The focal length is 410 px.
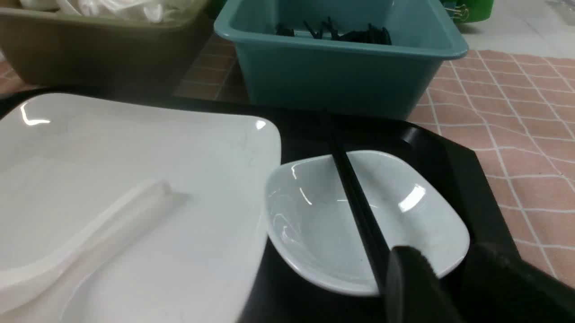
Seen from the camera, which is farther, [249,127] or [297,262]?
[249,127]

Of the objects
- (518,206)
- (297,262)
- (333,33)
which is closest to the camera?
(297,262)

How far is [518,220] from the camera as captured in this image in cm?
33.7

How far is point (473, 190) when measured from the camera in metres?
0.323

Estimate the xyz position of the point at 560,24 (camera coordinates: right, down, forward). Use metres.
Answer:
(0.468, -0.256, 0.723)

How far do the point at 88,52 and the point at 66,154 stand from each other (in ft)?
0.356

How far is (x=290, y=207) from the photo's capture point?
0.307 metres

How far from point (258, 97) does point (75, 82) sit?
196 mm

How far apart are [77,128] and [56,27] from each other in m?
0.093

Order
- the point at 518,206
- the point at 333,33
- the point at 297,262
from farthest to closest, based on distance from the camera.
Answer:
the point at 333,33, the point at 518,206, the point at 297,262

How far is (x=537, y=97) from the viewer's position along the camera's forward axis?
501mm

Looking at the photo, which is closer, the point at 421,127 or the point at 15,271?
the point at 15,271

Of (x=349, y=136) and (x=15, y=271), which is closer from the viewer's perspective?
(x=15, y=271)

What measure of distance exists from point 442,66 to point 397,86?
0.658 feet

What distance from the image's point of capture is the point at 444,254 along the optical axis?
0.257 meters

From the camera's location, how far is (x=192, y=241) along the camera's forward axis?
29.3cm

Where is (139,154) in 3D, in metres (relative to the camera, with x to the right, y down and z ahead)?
(-0.138, -0.013, 0.360)

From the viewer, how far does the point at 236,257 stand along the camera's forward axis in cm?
28.4

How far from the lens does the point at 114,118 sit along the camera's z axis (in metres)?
0.391

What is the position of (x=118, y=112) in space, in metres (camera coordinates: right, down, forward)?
(-0.170, -0.054, 0.393)

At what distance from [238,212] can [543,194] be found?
27.0 cm

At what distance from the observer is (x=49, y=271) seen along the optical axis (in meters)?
0.264
